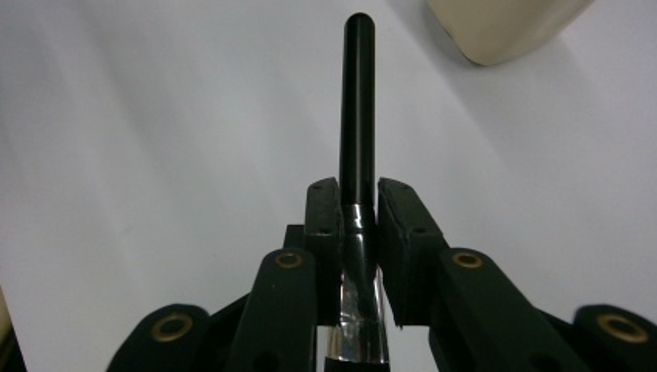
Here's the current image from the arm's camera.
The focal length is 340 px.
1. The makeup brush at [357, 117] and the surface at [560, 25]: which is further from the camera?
surface at [560, 25]
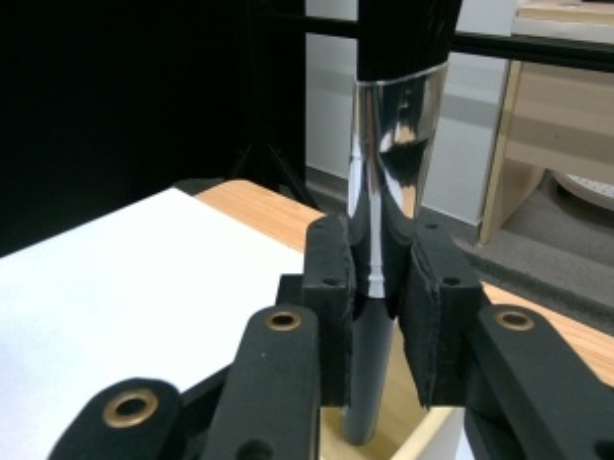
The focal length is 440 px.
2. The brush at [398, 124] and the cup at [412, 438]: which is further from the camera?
cup
